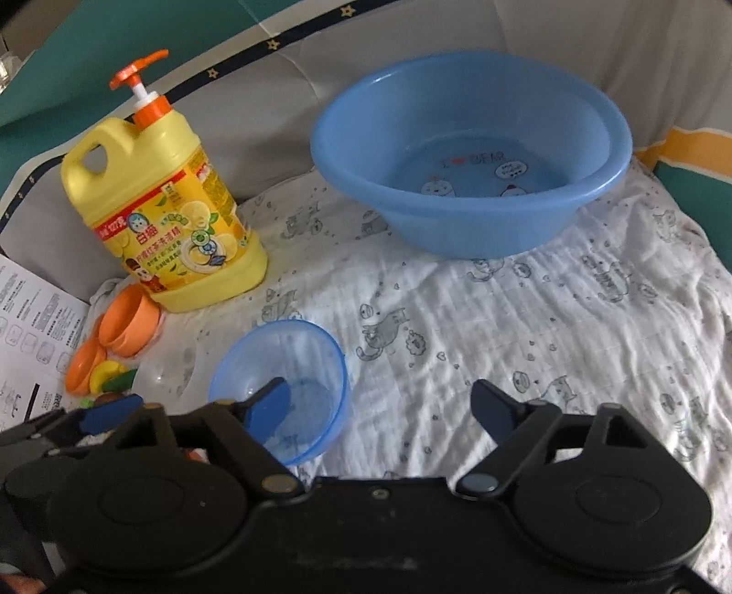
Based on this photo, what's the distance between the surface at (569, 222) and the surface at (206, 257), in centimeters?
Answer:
33.3 cm
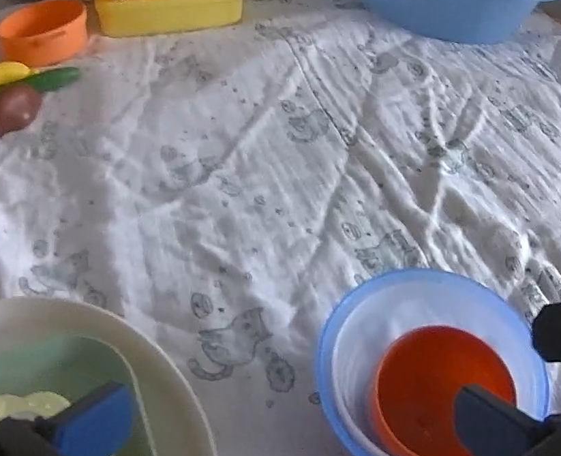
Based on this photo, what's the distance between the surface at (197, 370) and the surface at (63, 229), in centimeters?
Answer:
13.0 cm
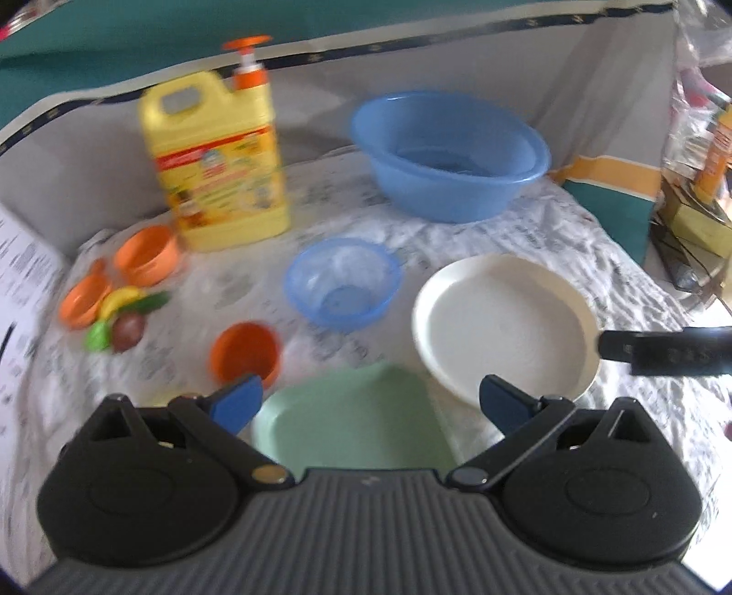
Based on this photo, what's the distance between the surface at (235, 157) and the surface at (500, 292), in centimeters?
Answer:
32.2 cm
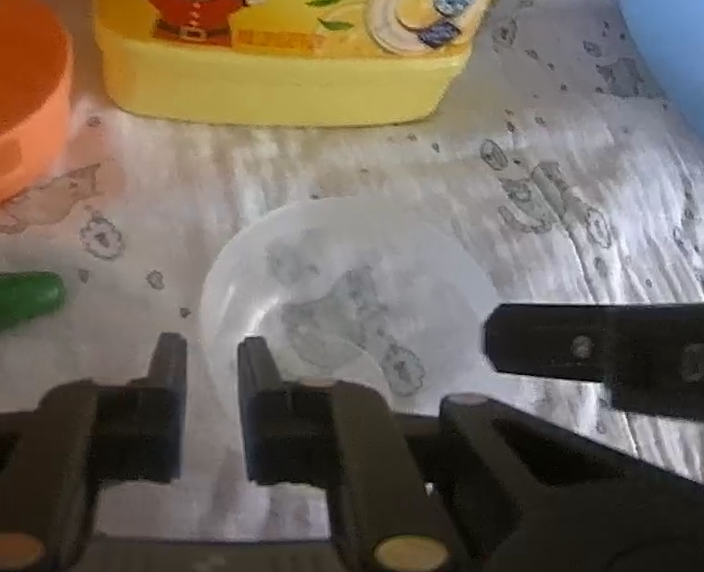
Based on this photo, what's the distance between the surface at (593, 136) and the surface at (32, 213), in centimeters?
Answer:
24.0 cm
